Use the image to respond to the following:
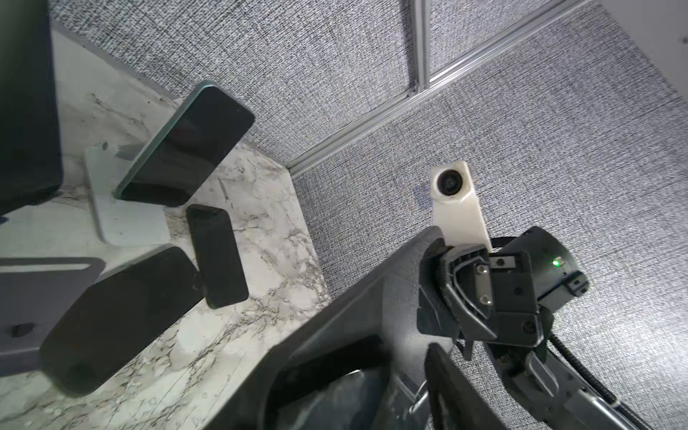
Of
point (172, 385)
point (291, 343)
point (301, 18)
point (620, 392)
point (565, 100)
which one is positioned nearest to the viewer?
point (291, 343)

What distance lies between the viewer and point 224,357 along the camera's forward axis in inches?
12.14

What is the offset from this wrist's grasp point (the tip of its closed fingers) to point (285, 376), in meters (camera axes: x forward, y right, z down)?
(-0.033, -0.017, -0.014)

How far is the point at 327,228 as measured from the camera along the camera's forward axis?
2.494ft

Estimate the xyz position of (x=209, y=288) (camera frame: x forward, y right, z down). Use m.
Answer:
(0.323, -0.195, 0.085)

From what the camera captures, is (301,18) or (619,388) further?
(619,388)

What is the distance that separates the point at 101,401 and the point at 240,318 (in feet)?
0.536

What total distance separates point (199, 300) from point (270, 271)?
6.57 inches

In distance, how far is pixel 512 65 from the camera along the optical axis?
25.84 inches

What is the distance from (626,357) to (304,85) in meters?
0.909

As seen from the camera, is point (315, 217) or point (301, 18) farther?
point (315, 217)

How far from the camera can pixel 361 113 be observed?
732 mm

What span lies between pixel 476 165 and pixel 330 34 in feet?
1.530

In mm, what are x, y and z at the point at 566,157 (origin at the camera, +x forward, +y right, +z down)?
(594, 525, -148)

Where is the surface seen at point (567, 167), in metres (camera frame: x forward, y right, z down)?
(0.591, 0.524, -0.124)

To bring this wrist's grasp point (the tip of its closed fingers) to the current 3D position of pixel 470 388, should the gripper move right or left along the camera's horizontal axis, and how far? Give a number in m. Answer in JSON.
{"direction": "right", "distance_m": 0.035}

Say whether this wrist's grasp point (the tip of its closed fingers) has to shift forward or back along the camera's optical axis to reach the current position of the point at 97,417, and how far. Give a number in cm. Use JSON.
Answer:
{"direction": "forward", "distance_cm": 9.8}

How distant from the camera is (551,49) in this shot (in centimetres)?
63.3

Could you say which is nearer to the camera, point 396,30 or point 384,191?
point 396,30

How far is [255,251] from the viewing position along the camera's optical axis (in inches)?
17.58

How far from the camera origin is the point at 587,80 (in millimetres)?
600

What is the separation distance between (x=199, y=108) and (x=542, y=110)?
2.512 feet

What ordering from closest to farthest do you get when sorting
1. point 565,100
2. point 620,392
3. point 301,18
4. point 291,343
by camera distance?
point 291,343 < point 301,18 < point 620,392 < point 565,100

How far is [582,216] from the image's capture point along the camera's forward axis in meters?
0.570

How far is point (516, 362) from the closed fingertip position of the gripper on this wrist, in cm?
21.9

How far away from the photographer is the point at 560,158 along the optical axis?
597 millimetres

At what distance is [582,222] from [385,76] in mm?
585
